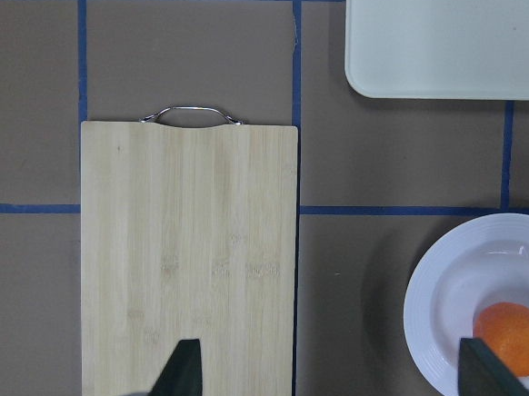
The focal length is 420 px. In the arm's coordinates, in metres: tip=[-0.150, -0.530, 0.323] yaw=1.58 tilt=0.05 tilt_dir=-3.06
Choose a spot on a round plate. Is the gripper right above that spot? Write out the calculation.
Round plate: at (515, 258)
Spot straight below the gripper: (305, 232)
Offset right in the image ≈ 0.237 m
Offset up in the image ≈ -0.031 m
Image right, in the arm's axes = (cos(yaw), sin(yaw)) = (cos(1.58), sin(1.58)) = (-0.009, 1.000)
Image up, in the arm's axes = (-sin(yaw), cos(yaw)) = (-1.000, -0.009)
Move = offset right · image right + offset up · image up = 0.237 · (-0.009, 1.000) + (-0.031) · (-1.000, -0.009) = (0.029, 0.237) m
Target = tip + move = (-0.150, -0.530) + (0.029, 0.237) = (-0.121, -0.293) m
Distance to move = √(0.029² + 0.237²) = 0.239 m
Lined up (within 0.02 m)? 0.239 ≥ 0.02, so no
